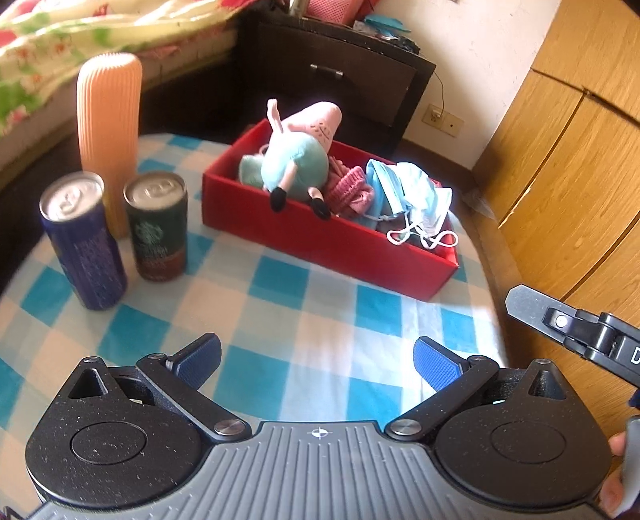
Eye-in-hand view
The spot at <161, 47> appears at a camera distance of 357 mm.
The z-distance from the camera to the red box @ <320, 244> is 309 mm.
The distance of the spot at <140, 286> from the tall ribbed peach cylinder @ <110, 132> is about 143 mm.
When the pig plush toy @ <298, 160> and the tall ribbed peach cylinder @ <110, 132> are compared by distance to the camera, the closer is the tall ribbed peach cylinder.
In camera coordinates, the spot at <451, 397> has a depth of 71 mm.
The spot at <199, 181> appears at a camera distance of 366 mm.
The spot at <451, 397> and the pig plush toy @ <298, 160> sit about 263 mm from each other.
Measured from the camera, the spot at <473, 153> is 1137 mm away.
